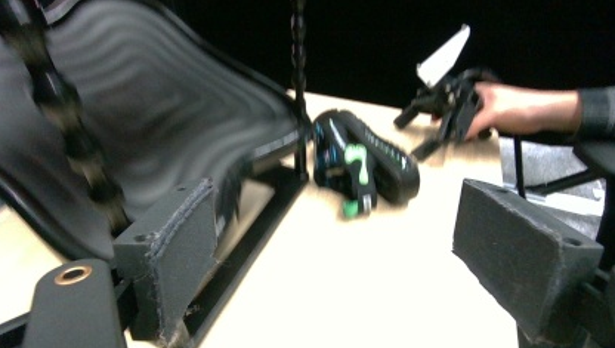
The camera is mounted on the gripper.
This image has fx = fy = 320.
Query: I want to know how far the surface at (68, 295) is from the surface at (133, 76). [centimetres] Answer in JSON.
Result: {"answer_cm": 32.9}
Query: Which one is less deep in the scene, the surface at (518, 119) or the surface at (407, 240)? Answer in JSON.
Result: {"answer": "surface at (407, 240)"}
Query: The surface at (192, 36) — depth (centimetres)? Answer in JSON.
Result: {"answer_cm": 40.2}
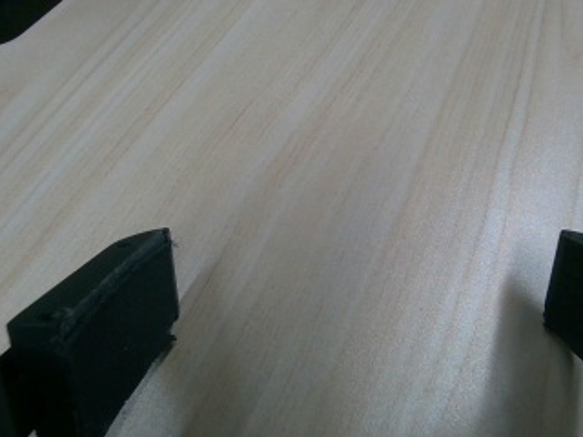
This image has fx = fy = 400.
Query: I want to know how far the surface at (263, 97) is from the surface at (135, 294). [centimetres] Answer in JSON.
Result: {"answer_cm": 8.7}
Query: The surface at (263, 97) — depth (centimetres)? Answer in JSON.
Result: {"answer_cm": 13.6}
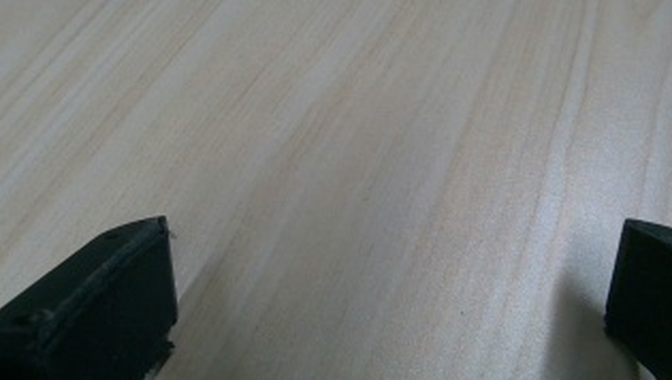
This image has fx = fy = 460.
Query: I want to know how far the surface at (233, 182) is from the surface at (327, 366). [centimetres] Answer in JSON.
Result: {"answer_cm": 5.1}
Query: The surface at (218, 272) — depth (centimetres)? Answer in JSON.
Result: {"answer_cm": 10.7}
